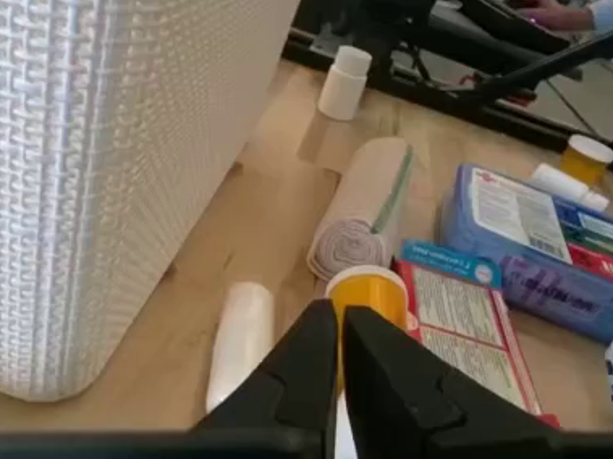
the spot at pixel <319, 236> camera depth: 31 cm
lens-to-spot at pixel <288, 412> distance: 6 cm
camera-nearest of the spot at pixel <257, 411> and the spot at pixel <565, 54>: The spot at pixel <257, 411>
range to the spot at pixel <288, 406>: 6 cm
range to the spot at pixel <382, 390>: 7 cm
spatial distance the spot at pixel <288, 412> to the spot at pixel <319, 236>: 25 cm
